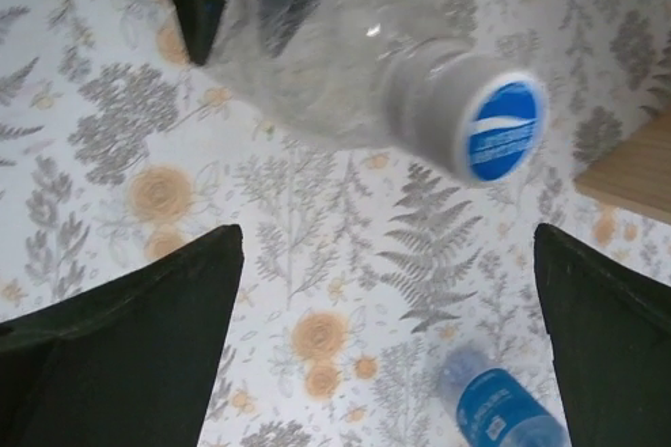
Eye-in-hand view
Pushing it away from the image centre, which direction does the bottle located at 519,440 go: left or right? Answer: right
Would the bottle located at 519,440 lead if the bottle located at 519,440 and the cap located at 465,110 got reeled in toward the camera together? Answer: no
